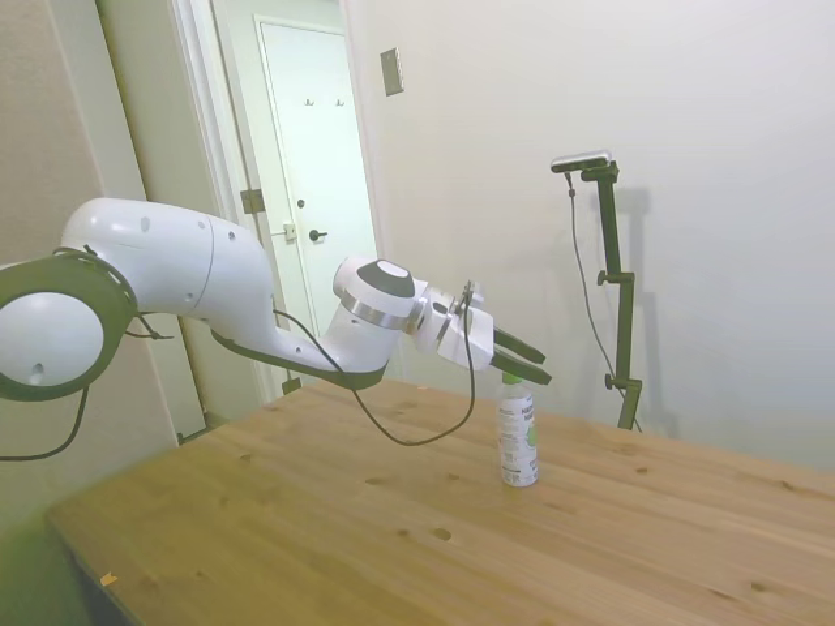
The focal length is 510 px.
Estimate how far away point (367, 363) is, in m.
0.700
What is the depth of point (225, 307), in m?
0.542
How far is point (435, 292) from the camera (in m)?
0.781
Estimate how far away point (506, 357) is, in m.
0.747
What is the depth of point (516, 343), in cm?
84.3
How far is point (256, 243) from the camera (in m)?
0.561
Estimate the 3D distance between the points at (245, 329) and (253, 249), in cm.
9.2
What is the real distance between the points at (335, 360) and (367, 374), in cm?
4.9
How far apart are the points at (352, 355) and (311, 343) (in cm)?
5.8
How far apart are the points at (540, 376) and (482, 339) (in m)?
0.105
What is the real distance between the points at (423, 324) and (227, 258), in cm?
31.3
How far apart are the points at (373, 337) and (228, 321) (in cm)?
19.7
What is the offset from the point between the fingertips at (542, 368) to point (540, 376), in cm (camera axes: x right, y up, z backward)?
-1.3, -0.7, 4.7
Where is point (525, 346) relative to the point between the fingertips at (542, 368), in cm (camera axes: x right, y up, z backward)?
-1.9, 3.2, -3.6
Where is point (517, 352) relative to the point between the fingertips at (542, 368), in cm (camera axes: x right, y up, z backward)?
-3.1, 2.1, -4.1
